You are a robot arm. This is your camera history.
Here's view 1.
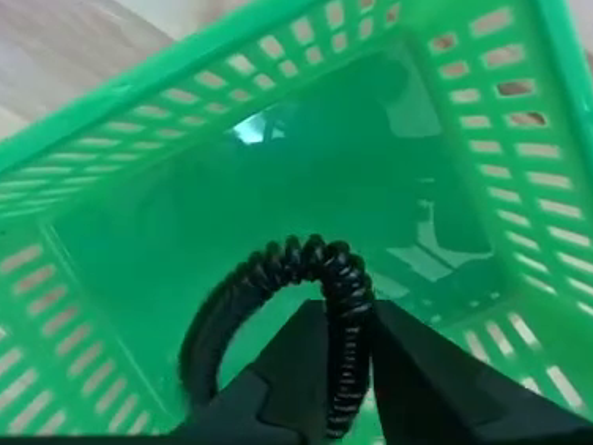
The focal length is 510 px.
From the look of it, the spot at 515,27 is 3.6 inches from the camera.
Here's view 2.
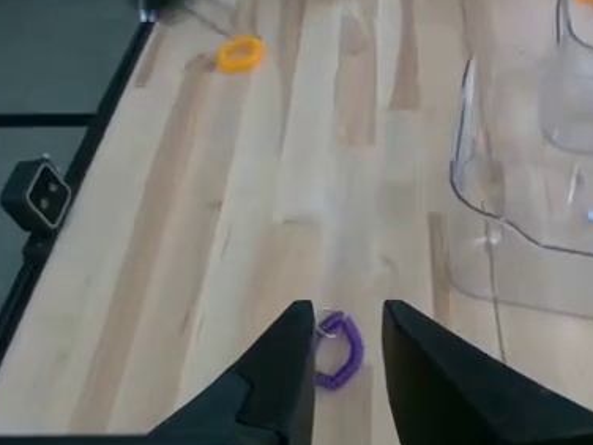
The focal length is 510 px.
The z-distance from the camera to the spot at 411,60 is 21.6 inches.
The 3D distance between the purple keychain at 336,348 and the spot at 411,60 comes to 13.3 inches.
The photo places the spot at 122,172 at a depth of 19.3 inches.
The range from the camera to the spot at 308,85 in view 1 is 5.6 inches.
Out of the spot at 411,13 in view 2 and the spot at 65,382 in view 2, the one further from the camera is the spot at 411,13 in view 2.
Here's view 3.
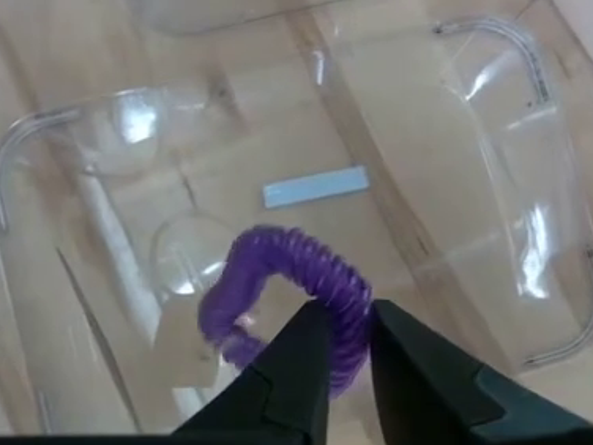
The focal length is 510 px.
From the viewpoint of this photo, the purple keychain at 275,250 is 4.4 inches away.
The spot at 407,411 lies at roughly 3.3 inches from the camera.
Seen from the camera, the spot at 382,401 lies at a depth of 3.9 inches.
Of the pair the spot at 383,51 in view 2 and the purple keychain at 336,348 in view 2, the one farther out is the spot at 383,51 in view 2.
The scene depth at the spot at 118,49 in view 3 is 8.3 inches.
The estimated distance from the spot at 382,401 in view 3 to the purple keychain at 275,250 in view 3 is 1.5 inches.
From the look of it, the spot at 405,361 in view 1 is 3.2 inches from the camera.
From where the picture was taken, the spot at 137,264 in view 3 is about 8.0 inches away.
